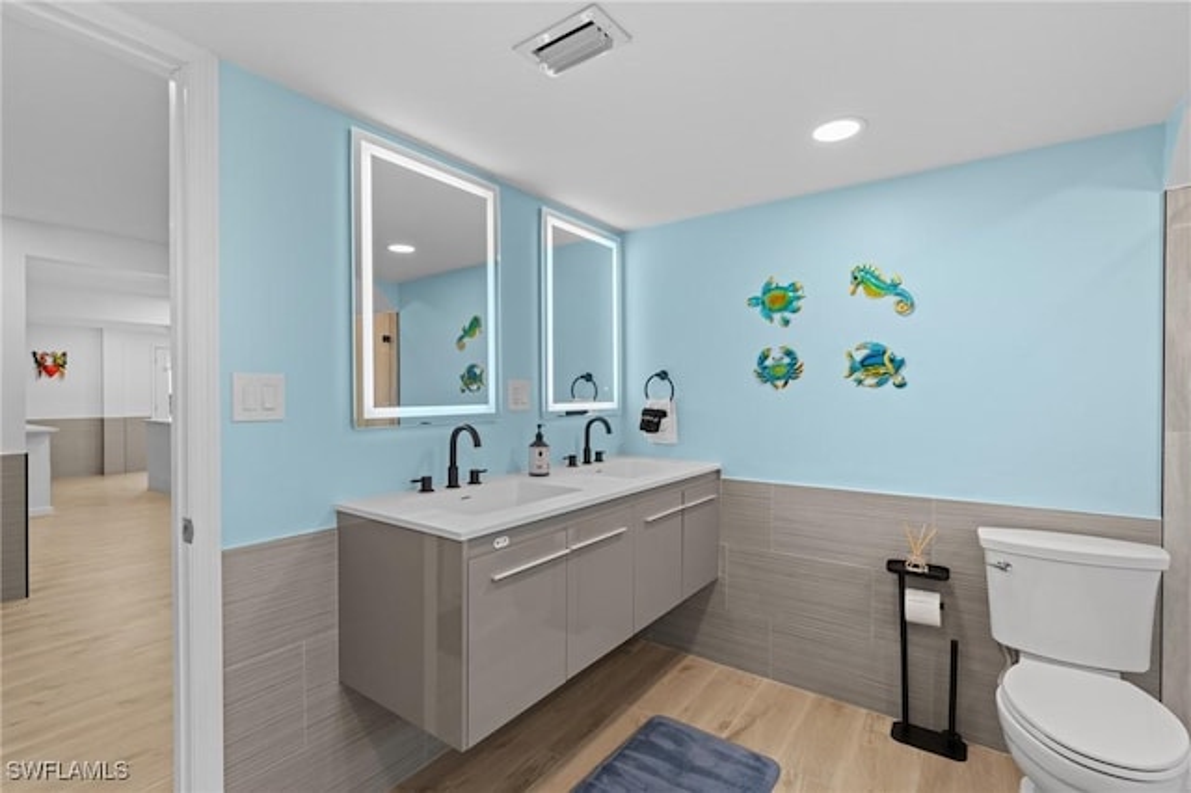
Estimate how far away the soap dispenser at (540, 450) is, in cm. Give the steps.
Edges: (539, 424), (539, 476)
Actual size ≈ 23.0 cm
Size in the image = 476 − 424 = 52 px
Focal length ≈ 550 px
Depth = focal length × actual size ÷ size in the image = 550 × 23.0 ÷ 52 = 243.3 cm
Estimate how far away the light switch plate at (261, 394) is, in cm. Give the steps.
Edges: (232, 397), (284, 397)
Actual size ≈ 15.2 cm
Size in the image = 284 − 232 = 52 px
Depth = focal length × actual size ÷ size in the image = 550 × 15.2 ÷ 52 = 160.8 cm
